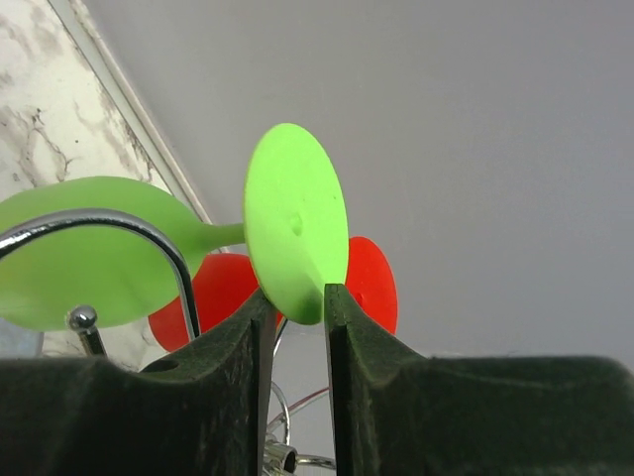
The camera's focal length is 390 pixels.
Let me know how far beyond the spot at (x=16, y=443) the spot at (x=487, y=69) sits along the viewing direction. (in centimetres) 29.5 cm
How much is the distance from the spot at (x=142, y=45) to the spot at (x=487, y=69) (centimetres)? 36.1 cm
Is the spot at (x=27, y=116) nearer than 20 cm to the camera or not? Write 1 for yes and 0 for no. 0
